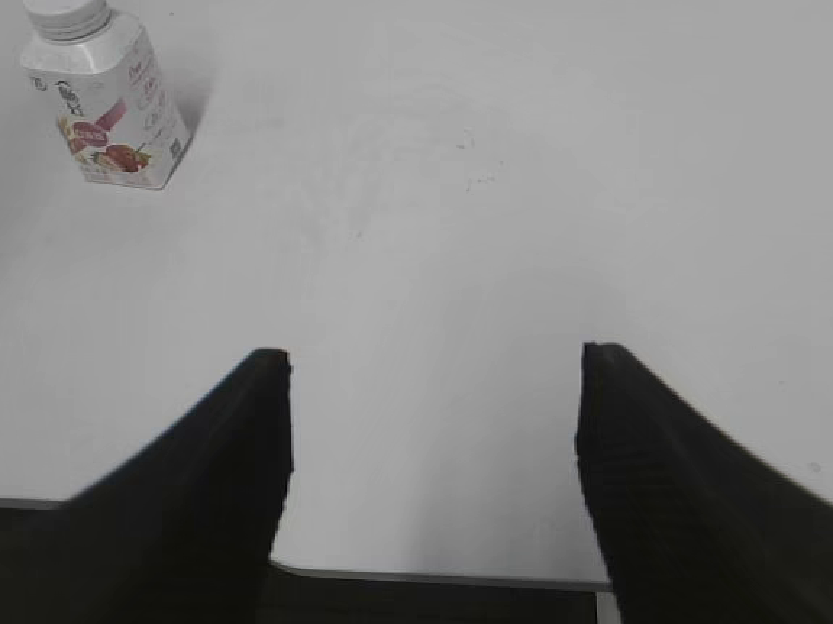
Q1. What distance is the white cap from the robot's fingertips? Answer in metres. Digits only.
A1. 0.354

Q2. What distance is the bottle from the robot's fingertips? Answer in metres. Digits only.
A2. 0.350

